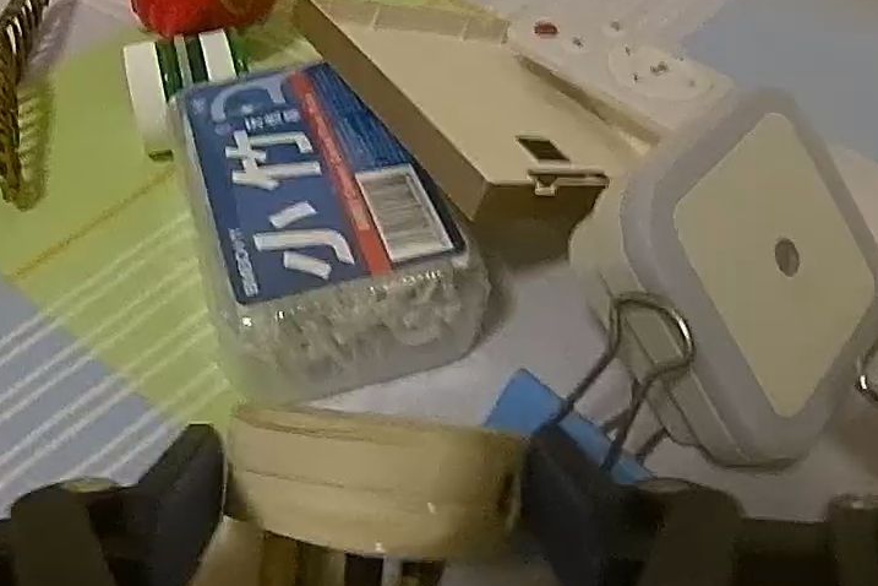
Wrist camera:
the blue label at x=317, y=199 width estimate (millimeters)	45
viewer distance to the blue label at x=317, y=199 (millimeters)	195
